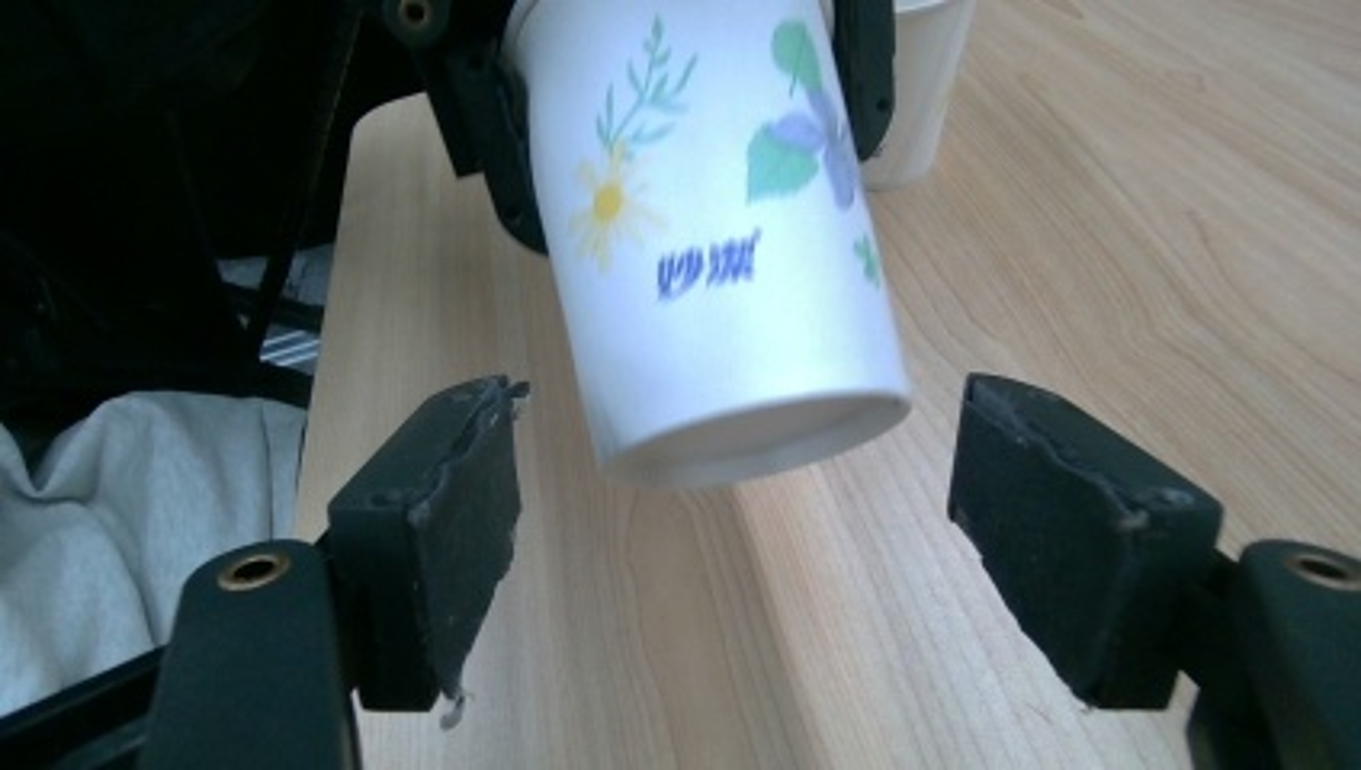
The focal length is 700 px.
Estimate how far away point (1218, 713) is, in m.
0.06
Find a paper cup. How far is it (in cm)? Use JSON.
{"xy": [698, 171], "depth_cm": 10.3}
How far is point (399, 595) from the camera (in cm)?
6.7
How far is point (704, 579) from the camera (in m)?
0.21
